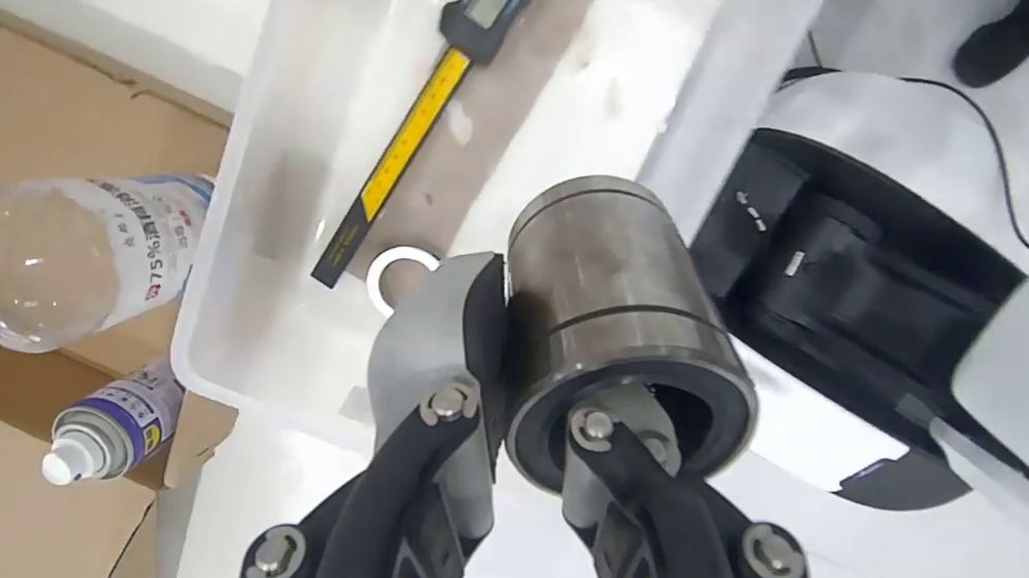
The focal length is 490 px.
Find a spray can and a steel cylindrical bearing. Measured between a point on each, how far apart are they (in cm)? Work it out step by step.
Spray can: pixel (113, 430), depth ≈ 24.1 cm
Steel cylindrical bearing: pixel (620, 308), depth ≈ 11.2 cm
Difference in the image plane ≈ 24.6 cm
Depth difference = 24.1 − 11.2 = 12.9 cm
Total distance = √(difference in the image plane² + depth difference²) = √(24.6² + 12.9²) = 27.8 cm
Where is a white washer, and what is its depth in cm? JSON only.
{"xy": [396, 267], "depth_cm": 31.1}
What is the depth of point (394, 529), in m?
0.07
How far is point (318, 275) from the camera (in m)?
0.30
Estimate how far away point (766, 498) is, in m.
1.18
